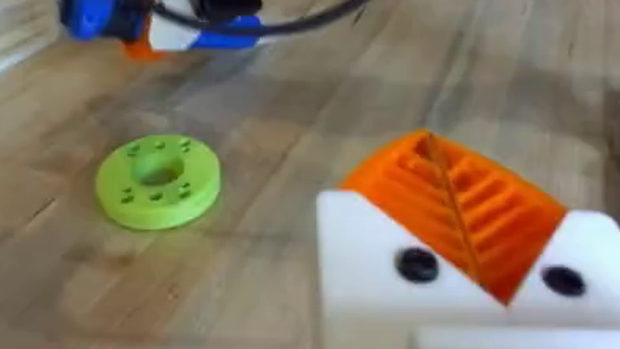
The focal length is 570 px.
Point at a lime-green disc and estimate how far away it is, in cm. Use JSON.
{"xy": [159, 172], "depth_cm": 43.2}
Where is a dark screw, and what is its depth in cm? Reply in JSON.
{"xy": [414, 261], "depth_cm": 11.4}
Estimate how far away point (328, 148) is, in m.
0.465
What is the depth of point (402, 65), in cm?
57.2
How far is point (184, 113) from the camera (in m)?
0.507
